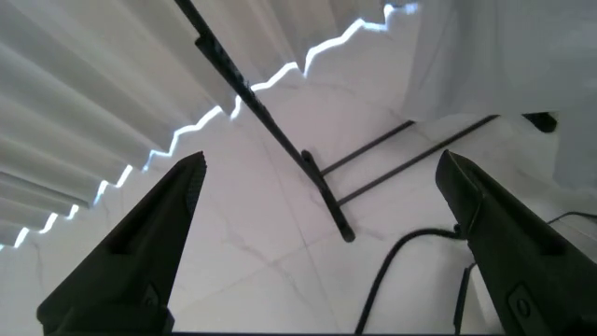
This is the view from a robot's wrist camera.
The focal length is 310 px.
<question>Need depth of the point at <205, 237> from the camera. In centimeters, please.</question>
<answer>120.7cm</answer>
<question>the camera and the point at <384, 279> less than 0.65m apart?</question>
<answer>no</answer>
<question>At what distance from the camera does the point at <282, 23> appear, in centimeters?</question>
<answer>123.5cm</answer>
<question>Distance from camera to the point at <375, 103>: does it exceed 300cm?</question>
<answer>no</answer>
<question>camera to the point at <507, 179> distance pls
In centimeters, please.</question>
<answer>91.4cm</answer>
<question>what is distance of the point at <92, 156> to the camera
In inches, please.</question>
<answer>53.9in</answer>
